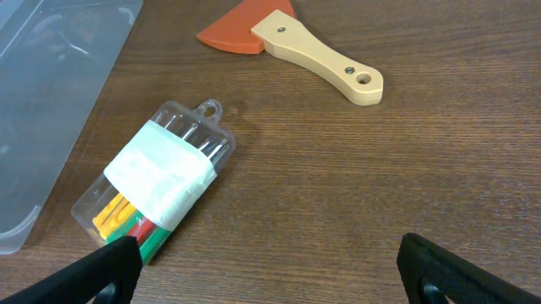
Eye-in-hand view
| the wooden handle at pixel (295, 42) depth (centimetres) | 22.8 |
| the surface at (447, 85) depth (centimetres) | 20.2 |
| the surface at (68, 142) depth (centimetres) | 24.7 |
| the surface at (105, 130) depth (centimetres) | 24.5 |
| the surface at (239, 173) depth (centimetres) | 20.1 |
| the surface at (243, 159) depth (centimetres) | 20.6 |
